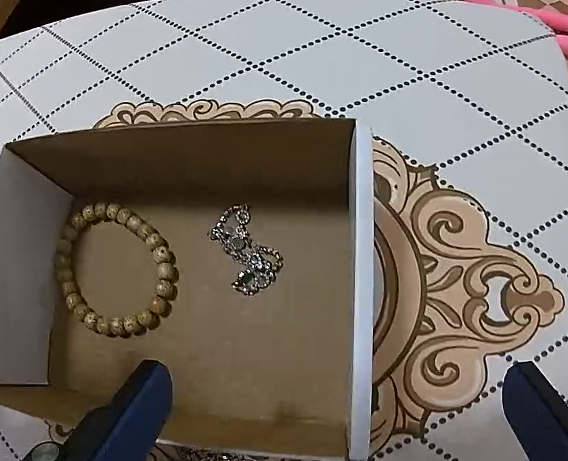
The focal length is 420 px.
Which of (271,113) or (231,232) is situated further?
(271,113)

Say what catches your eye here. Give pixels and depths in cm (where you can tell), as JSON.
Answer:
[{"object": "wooden bead bracelet", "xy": [115, 270]}, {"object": "thin silver chain", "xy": [247, 254]}, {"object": "open cardboard box", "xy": [359, 301], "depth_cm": 12.6}]

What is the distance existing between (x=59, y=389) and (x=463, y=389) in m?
0.213

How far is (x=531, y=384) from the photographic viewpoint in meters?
0.083

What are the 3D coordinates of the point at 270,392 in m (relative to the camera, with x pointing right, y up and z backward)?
(-0.008, -0.076, -0.187)

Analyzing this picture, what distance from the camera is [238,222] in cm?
21.4

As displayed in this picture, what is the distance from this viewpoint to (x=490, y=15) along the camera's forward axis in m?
0.244

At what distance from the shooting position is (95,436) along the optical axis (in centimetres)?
7.5

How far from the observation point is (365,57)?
24.2 centimetres

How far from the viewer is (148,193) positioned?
21.8cm

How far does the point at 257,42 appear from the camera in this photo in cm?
25.7

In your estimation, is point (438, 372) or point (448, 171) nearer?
point (438, 372)

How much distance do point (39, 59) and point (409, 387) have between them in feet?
1.200

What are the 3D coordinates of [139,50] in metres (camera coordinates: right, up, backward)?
(-0.108, 0.130, -0.271)

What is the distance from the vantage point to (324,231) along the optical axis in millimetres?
207

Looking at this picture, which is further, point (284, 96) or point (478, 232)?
point (284, 96)

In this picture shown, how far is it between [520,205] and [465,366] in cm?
9.2
